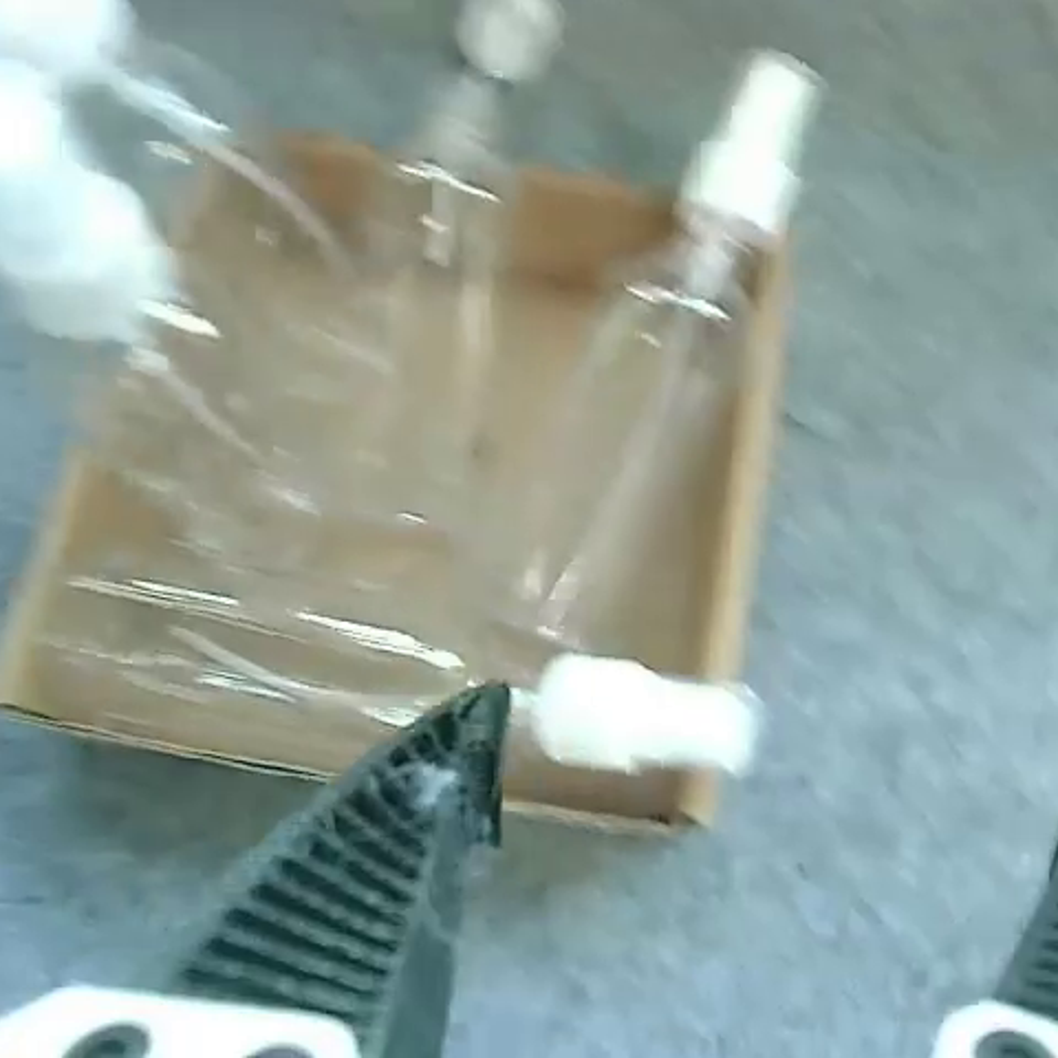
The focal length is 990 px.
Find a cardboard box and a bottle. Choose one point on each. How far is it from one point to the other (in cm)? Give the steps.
Cardboard box: at (578, 225), depth ≈ 26.8 cm
Bottle: at (618, 450), depth ≈ 27.4 cm
Difference across the image ≈ 6.1 cm
Depth difference = 27.4 − 26.8 = 0.6 cm
Total distance = √(difference across the image² + depth difference²) = √(6.1² + 0.6²) = 6.1 cm
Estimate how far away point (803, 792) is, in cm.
24.4
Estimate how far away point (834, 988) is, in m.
0.23
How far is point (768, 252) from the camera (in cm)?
25.1
